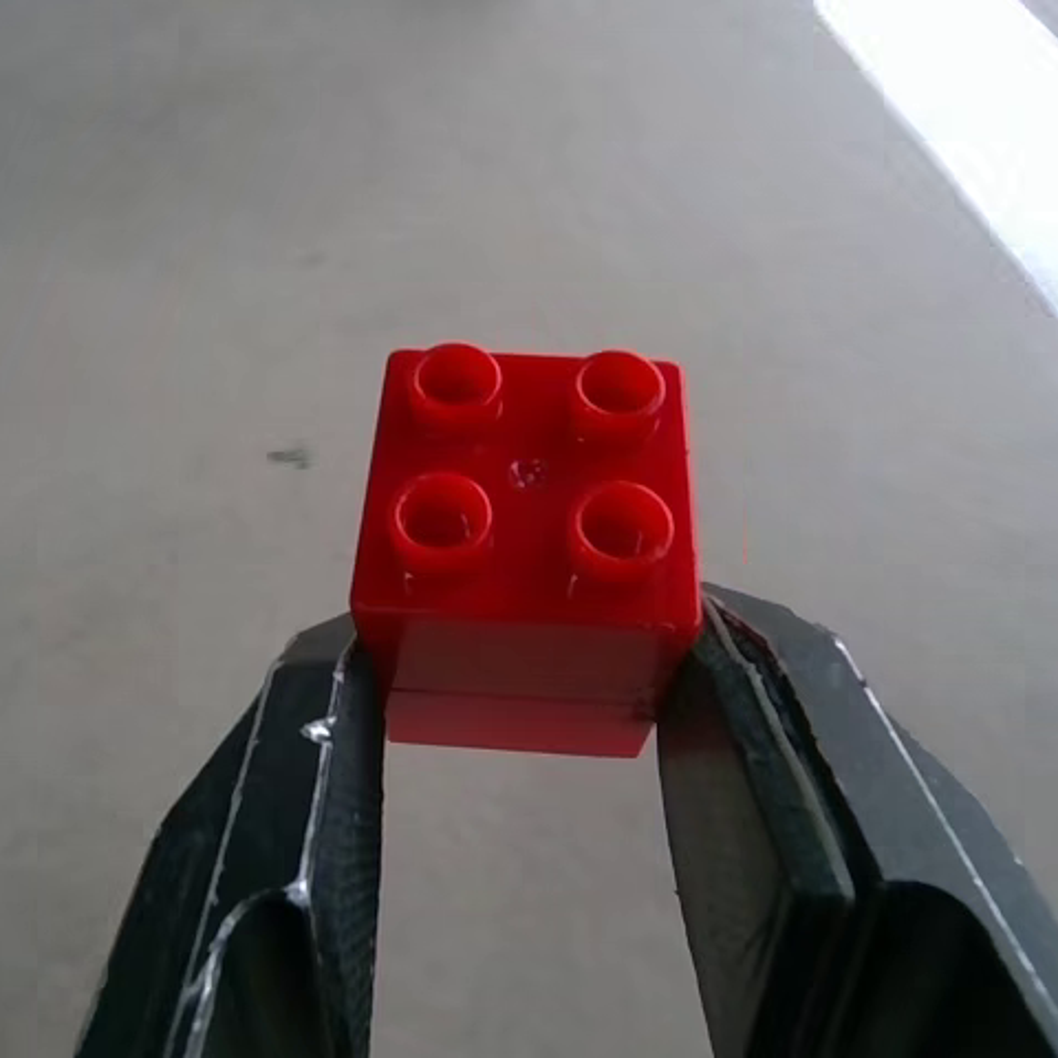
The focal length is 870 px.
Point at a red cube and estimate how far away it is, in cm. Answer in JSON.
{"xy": [525, 541], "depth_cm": 8.1}
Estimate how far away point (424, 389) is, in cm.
8.8
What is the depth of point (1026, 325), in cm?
18.1
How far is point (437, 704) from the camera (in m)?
0.09
